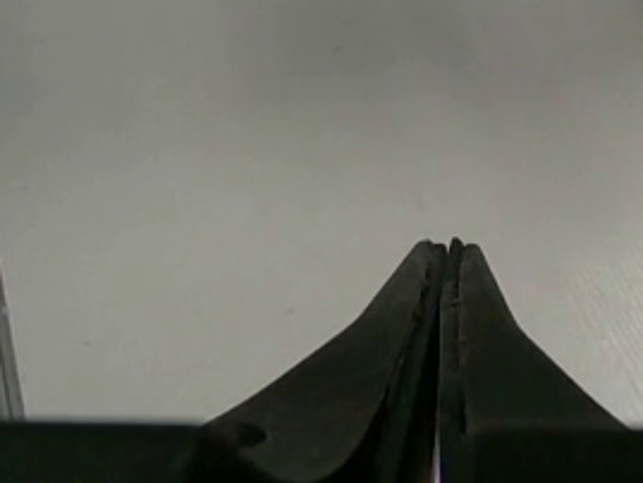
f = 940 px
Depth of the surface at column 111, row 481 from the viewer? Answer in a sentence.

It's 36 mm away.

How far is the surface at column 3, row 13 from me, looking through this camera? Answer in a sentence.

That's 591 mm.

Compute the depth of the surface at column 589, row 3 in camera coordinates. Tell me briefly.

460 mm, roughly.

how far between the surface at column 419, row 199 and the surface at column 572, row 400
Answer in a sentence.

It comes to 366 mm.

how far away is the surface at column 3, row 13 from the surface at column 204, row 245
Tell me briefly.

~222 mm

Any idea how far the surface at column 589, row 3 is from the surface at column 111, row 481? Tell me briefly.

About 466 mm apart.

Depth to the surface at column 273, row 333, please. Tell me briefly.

Somewhere near 450 mm.

